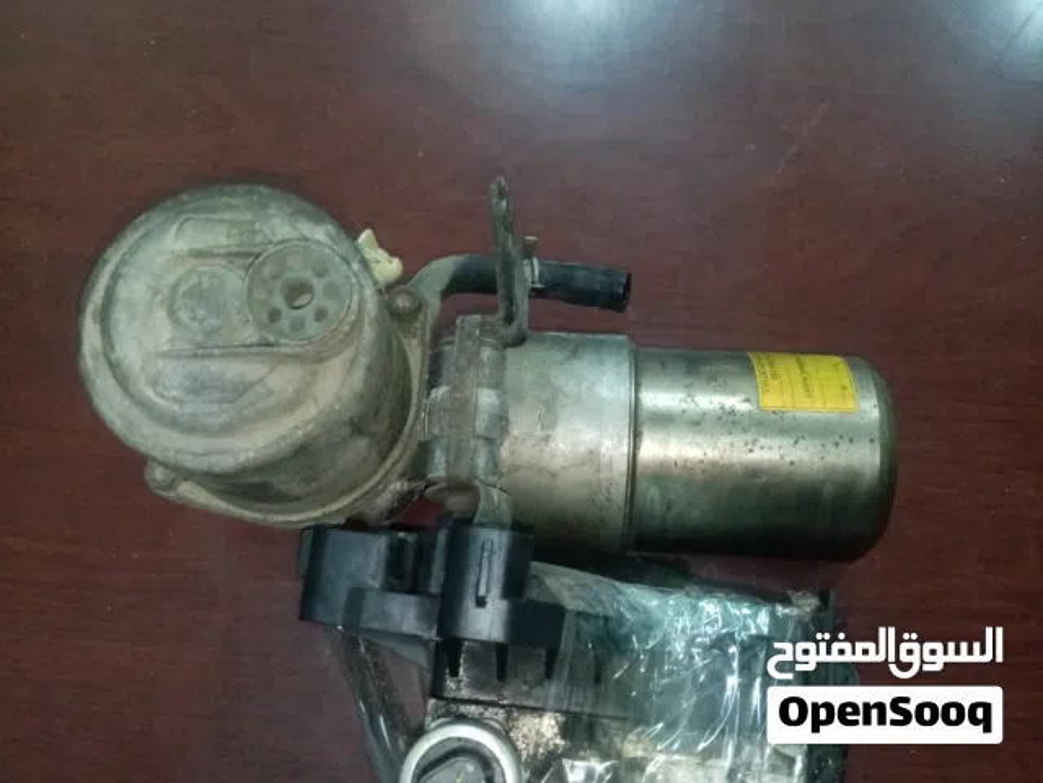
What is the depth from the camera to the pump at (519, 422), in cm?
33.7
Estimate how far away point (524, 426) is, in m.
0.278
